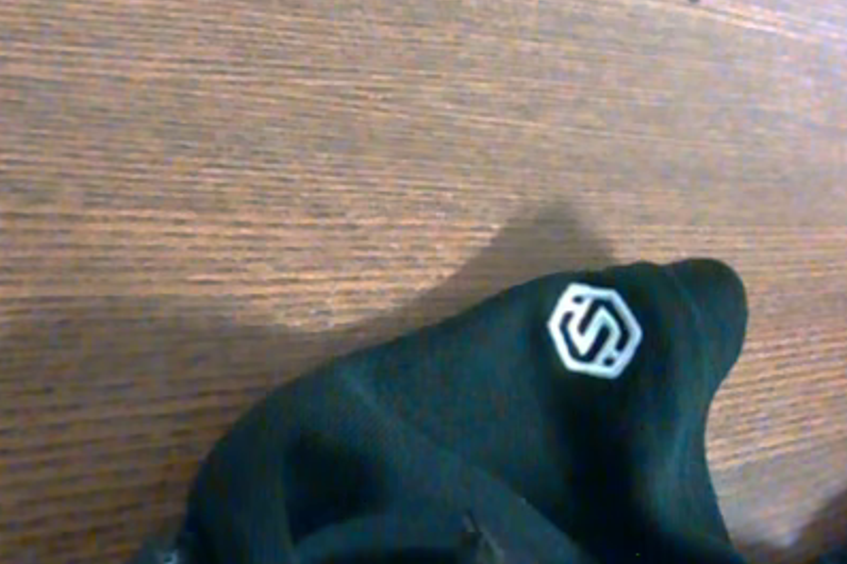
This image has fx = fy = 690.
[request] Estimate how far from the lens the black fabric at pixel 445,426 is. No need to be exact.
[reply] roughly 12 cm
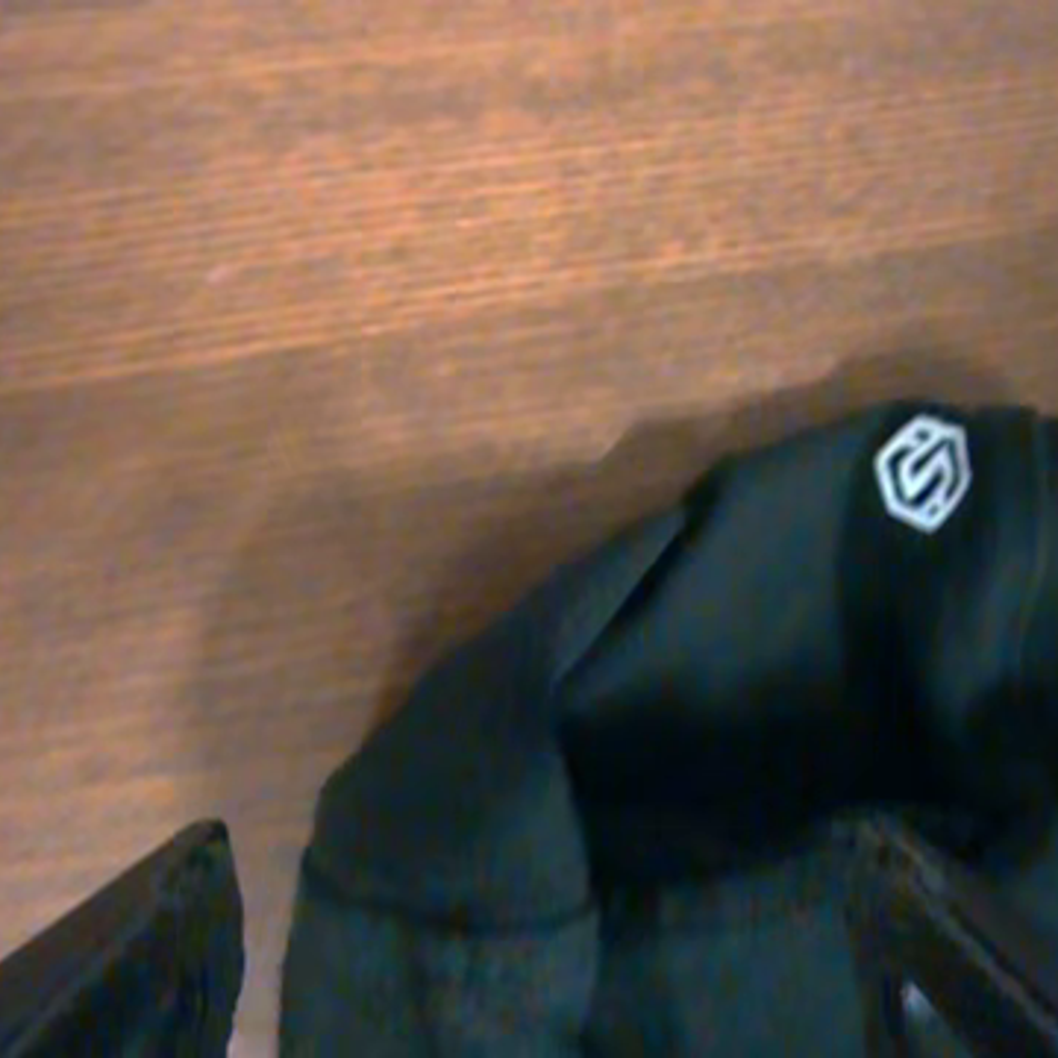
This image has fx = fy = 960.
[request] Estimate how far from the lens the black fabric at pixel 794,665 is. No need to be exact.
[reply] roughly 17 cm
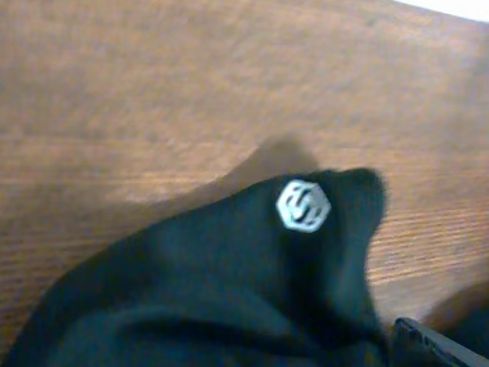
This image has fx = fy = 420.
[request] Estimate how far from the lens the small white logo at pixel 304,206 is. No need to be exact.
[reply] roughly 15 cm
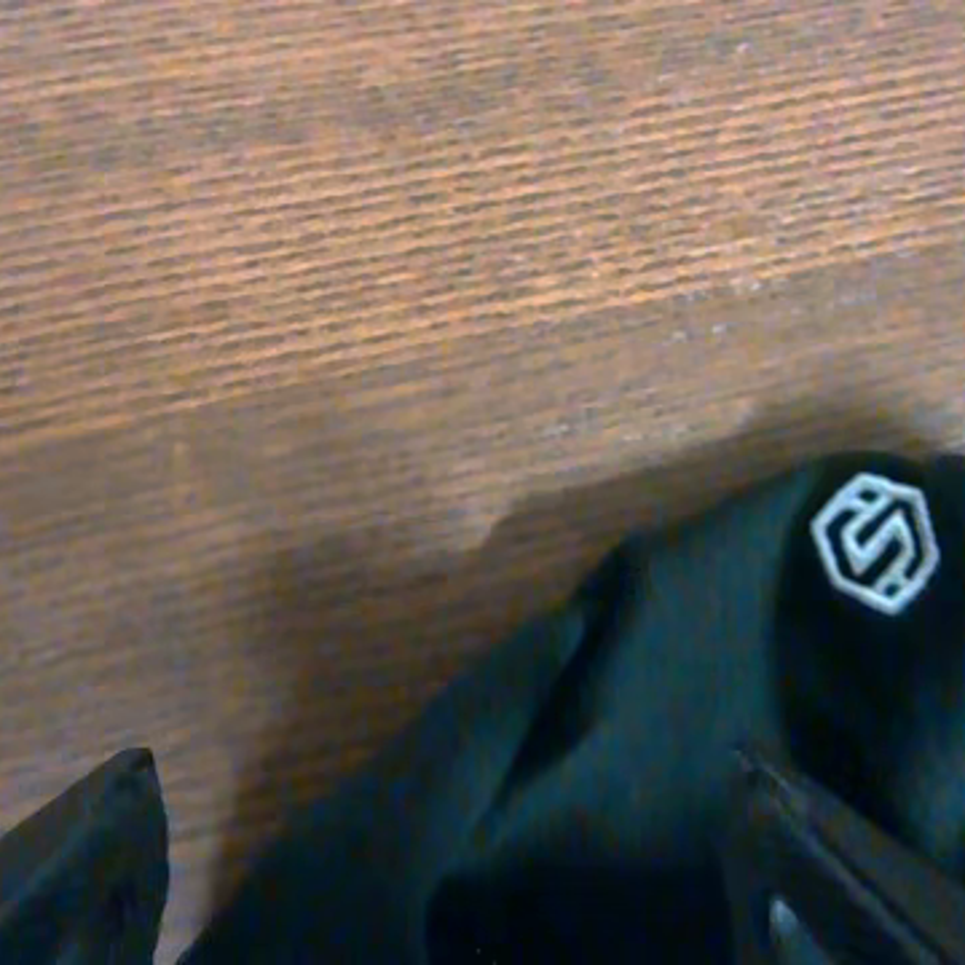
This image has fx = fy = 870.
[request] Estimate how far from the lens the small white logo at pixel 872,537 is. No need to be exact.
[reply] roughly 12 cm
